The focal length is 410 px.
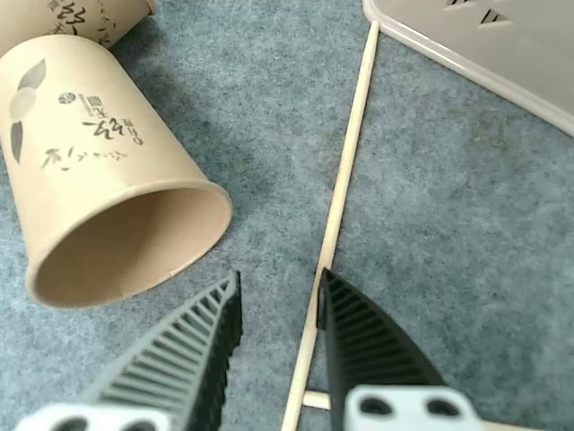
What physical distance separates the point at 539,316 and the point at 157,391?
13.7 centimetres

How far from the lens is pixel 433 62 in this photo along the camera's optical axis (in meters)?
0.16

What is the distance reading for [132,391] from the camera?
81 millimetres

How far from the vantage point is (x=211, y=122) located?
0.17m

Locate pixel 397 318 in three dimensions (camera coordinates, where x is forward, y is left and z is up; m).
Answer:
(0.151, -0.044, -0.039)

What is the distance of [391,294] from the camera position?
0.15 m

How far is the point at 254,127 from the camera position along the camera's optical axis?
163 mm

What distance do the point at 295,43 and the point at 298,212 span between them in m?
0.07

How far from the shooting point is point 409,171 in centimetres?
15.6

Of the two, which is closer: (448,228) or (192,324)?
(192,324)

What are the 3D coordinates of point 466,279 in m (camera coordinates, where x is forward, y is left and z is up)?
(0.151, -0.070, -0.025)

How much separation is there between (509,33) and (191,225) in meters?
0.13

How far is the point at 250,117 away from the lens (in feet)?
0.54

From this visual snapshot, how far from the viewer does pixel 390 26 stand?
0.17m

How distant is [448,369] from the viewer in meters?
0.15

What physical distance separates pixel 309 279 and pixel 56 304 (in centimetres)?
8.5

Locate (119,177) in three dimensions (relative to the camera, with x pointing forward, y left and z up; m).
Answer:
(0.107, 0.041, 0.009)

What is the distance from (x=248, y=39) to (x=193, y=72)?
0.090ft

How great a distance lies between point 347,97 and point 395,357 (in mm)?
109

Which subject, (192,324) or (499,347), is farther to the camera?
(499,347)

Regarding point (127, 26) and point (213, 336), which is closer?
point (213, 336)
